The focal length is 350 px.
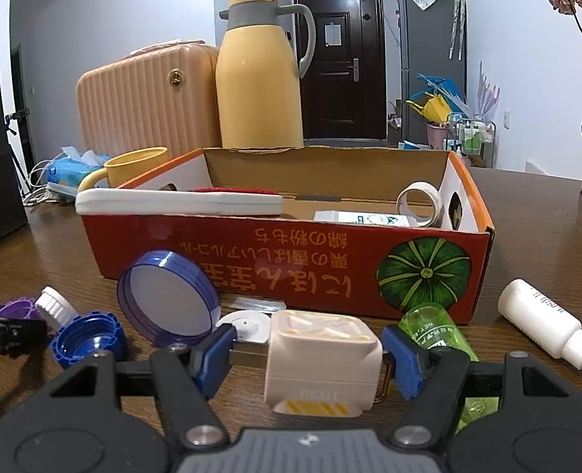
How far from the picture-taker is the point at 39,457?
40mm

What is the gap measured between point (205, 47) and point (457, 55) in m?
2.71

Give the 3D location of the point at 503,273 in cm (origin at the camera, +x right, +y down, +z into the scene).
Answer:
(18.3, 3.1, 26.6)

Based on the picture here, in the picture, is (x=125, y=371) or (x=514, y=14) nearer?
(x=125, y=371)

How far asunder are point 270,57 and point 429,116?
2321mm

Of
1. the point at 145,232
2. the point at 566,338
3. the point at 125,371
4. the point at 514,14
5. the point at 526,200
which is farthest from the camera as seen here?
the point at 514,14

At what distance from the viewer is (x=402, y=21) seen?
2475 millimetres

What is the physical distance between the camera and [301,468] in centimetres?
4.7

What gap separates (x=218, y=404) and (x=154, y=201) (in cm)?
14.6

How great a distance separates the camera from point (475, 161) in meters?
1.82

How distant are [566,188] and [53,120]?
446.3 cm

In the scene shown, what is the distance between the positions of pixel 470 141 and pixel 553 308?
6.129ft

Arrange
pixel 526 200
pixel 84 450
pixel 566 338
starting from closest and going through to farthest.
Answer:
pixel 84 450
pixel 566 338
pixel 526 200

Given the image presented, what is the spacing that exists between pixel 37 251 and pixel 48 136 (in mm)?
4127

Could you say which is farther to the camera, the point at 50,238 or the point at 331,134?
the point at 331,134

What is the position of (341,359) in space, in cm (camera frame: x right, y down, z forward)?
(1.6, 4.1, 11.2)

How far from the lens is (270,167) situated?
1.489 feet

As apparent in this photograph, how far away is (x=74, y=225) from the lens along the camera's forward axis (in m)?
0.46

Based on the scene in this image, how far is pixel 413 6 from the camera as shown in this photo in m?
2.37

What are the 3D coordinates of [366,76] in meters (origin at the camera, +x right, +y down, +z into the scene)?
(0.964, -2.095, 4.230)

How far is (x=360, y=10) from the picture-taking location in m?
3.90

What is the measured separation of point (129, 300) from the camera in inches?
8.39

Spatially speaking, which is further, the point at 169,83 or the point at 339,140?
the point at 339,140
